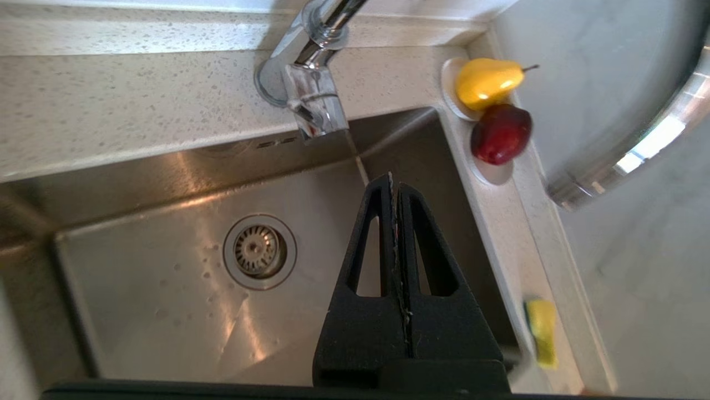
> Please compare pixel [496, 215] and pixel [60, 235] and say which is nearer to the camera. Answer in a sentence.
Of pixel [60, 235] and pixel [496, 215], the one nearer the lens is pixel [60, 235].
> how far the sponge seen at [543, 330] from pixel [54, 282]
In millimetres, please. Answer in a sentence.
The distance of the sponge seen at [543, 330] from pixel [54, 282] is about 643 mm.
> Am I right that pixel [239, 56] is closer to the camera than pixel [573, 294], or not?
yes
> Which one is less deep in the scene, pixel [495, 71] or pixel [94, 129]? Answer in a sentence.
Checking pixel [495, 71] against pixel [94, 129], the one with less depth is pixel [94, 129].
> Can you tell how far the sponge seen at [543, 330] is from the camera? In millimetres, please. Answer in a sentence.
The distance between the lens and the sponge seen at [543, 330] is 536 mm.
